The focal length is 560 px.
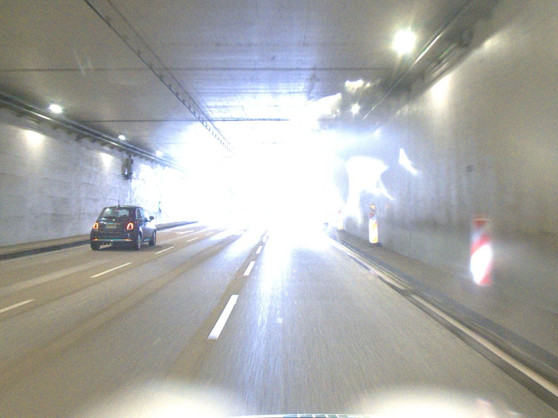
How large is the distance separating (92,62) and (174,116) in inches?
357

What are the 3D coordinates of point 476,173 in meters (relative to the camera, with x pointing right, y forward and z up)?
(3.69, 10.38, 0.62)

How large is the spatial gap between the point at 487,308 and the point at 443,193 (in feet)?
17.9

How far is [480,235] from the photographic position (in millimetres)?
9206

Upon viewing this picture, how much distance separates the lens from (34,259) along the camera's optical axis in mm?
16531

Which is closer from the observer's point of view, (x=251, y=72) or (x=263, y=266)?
(x=263, y=266)

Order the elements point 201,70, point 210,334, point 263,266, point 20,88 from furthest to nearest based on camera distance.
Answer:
point 20,88
point 201,70
point 263,266
point 210,334

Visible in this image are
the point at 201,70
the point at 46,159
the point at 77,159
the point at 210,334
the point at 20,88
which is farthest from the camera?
the point at 77,159

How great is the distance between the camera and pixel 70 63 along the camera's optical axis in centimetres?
1479

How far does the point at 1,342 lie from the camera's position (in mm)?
6481

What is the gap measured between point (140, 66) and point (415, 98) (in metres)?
7.41

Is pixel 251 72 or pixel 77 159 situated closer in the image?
pixel 251 72

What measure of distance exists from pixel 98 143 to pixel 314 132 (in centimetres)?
1109

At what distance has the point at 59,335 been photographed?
22.3 feet

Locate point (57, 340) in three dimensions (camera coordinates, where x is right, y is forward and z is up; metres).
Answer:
(-2.52, 6.51, -1.43)

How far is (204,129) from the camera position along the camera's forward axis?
27.9m

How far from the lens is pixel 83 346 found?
6.19 meters

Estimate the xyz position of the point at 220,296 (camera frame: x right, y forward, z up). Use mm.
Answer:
(-985, 9588, -1412)

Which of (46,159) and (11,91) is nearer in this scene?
(11,91)

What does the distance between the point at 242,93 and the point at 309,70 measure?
146 inches

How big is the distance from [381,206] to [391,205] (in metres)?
1.82

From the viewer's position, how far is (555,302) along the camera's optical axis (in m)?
8.08

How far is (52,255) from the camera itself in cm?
1779
